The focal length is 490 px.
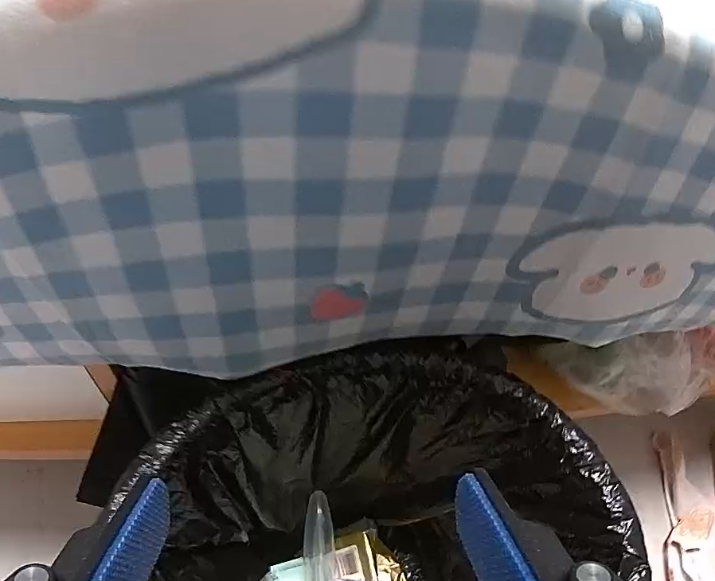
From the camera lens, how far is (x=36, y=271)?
146 millimetres

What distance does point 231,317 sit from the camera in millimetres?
185

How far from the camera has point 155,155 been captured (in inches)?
4.90

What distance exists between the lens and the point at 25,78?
9.4 cm

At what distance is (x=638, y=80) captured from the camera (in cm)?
12.4

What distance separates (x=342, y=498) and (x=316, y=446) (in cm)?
8.7

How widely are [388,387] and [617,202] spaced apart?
0.513 feet

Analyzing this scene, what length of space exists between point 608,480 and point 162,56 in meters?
0.268

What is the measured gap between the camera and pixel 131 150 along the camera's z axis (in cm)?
12.1

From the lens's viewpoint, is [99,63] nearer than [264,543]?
Yes

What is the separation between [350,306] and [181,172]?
0.089 m

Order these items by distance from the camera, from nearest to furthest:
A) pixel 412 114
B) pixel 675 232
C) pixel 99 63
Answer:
pixel 99 63, pixel 412 114, pixel 675 232

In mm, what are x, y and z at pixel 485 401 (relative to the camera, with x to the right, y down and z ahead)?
(71, 59, 260)

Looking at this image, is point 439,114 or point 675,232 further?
point 675,232

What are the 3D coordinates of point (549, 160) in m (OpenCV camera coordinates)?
(0.063, -0.044, 0.149)

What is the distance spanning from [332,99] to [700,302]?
0.243m

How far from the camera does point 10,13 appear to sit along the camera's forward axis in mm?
81

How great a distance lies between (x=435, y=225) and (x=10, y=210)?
140 mm

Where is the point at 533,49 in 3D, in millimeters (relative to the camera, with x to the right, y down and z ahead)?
(48, -66, 115)

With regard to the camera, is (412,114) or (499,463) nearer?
(412,114)

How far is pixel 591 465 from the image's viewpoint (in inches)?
9.06

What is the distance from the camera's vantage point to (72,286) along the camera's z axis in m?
0.156

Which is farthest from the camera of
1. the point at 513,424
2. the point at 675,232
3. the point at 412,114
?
the point at 513,424
